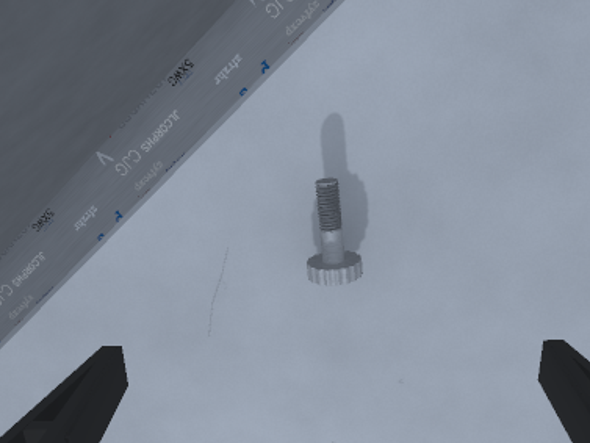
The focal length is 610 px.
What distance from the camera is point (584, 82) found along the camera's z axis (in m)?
0.196

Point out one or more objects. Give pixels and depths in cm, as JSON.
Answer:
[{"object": "bolt", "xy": [332, 244], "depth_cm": 20.6}]

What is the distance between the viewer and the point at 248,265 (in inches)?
8.87

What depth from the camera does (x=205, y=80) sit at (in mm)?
1101

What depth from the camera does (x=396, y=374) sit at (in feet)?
0.767

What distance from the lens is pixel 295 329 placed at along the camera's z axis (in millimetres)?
232

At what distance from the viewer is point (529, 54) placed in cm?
19.5

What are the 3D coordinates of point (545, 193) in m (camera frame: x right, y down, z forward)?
(0.086, -0.010, 0.208)

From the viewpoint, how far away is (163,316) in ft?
0.770

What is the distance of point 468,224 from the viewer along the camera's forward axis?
0.701 ft
